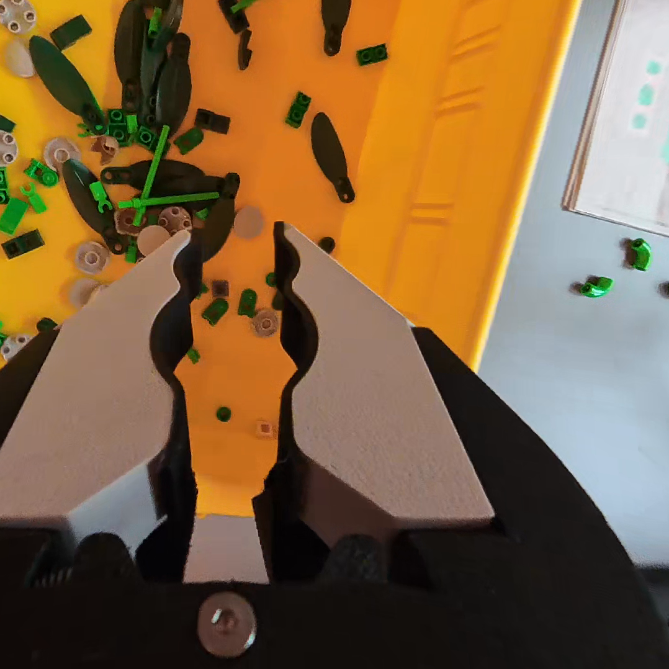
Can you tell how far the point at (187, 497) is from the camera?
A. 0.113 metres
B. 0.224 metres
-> B
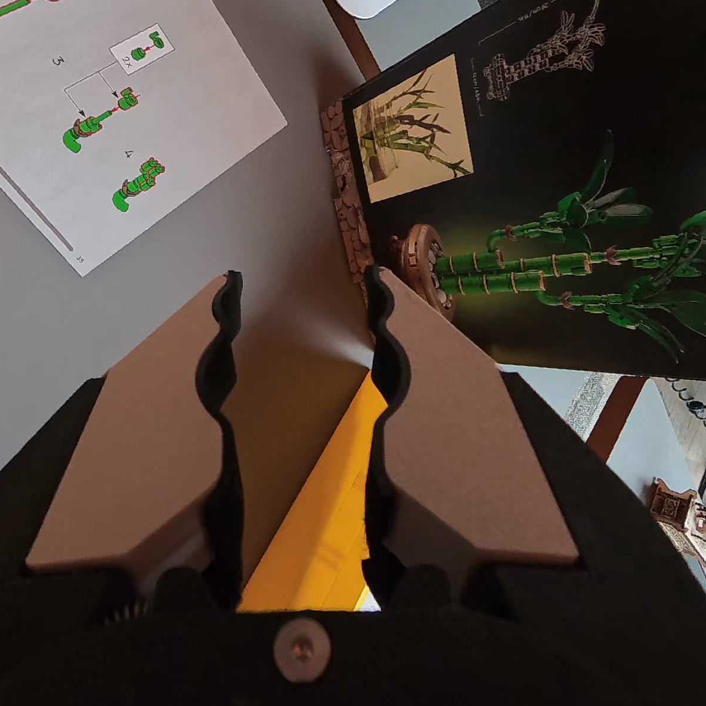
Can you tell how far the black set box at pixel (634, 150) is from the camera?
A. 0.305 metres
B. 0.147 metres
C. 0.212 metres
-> C
